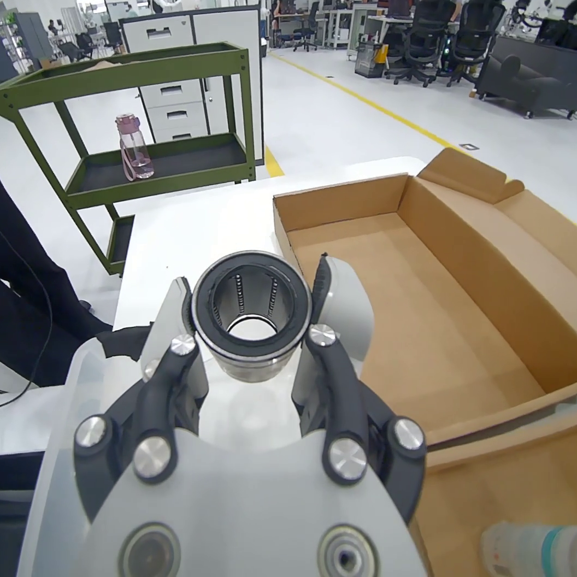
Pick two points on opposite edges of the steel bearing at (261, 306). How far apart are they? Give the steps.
Actual size ≈ 4.6 cm
Edges: (206, 344), (302, 280)
Apparent size = √((302 − 206)² + (344 − 280)²) = 115 px
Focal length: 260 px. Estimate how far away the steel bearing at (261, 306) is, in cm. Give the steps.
Depth = focal length × actual size / apparent size = 260 × 4.6 / 115 = 10.4 cm
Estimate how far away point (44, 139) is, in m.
2.57
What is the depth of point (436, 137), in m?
1.79
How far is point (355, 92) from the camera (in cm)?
266.9
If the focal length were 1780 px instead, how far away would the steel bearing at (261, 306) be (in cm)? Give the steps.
Depth = focal length × actual size / apparent size = 1780 × 4.6 / 115 = 71.2 cm
